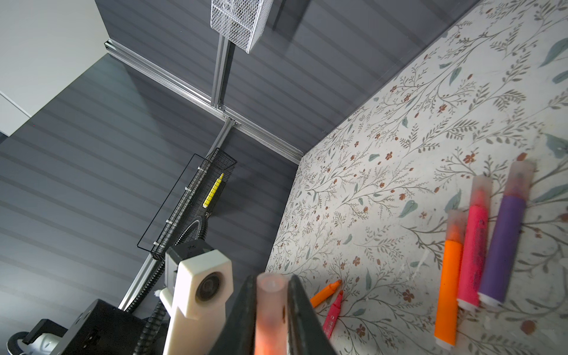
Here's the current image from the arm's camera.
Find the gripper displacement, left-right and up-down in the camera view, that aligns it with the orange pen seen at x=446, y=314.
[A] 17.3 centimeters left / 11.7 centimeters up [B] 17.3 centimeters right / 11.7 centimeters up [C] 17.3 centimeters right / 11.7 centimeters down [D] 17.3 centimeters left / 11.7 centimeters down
[C] 17.3 centimeters right / 11.7 centimeters down
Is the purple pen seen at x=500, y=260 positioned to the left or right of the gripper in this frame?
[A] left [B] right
[B] right
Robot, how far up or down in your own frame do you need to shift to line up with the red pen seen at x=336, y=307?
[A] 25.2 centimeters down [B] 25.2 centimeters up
[A] 25.2 centimeters down
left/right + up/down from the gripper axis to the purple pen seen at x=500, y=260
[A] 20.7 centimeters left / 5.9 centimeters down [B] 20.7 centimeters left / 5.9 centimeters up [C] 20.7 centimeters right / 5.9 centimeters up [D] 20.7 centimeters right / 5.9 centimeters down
[D] 20.7 centimeters right / 5.9 centimeters down
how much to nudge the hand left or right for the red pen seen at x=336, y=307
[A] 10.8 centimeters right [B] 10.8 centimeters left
[A] 10.8 centimeters right
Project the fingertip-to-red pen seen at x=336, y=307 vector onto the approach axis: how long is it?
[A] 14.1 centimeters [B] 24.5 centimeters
[A] 14.1 centimeters
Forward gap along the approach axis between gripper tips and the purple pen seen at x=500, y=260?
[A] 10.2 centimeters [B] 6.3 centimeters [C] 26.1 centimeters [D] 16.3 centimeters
[B] 6.3 centimeters
